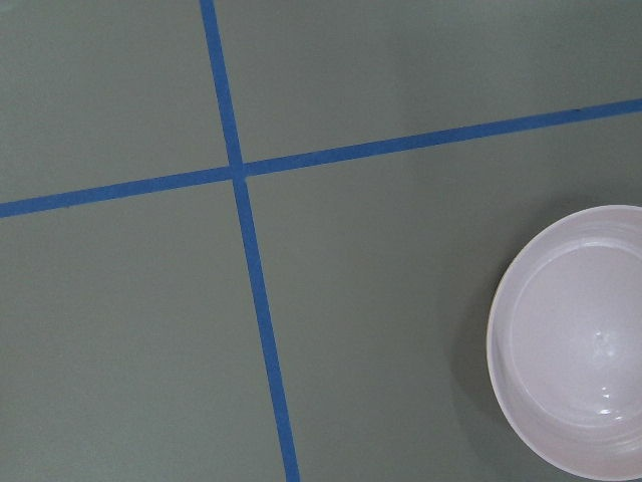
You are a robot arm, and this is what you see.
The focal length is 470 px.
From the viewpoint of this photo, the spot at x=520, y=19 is 354 millimetres away.
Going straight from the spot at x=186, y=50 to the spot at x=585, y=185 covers 316 millimetres.
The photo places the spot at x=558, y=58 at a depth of 356 millimetres.
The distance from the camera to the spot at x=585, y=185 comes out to 358 millimetres.
